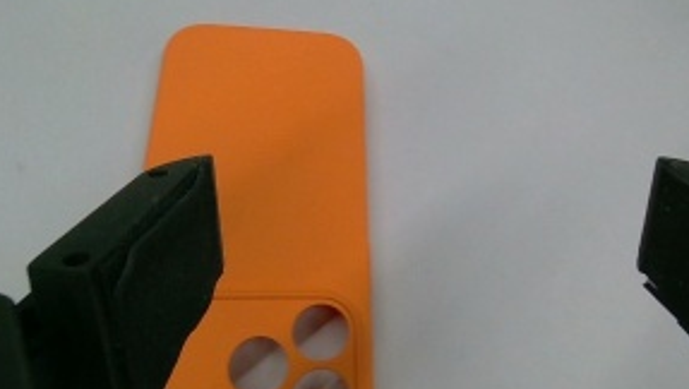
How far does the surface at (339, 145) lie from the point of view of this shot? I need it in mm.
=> roughly 190mm
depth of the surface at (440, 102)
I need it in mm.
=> roughly 216mm
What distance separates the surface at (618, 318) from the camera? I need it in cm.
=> roughly 18.4cm
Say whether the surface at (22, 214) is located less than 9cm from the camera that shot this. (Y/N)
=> N
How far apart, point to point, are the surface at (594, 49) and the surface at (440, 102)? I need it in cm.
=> roughly 8.7cm
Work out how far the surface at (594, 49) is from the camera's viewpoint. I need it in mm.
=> roughly 237mm
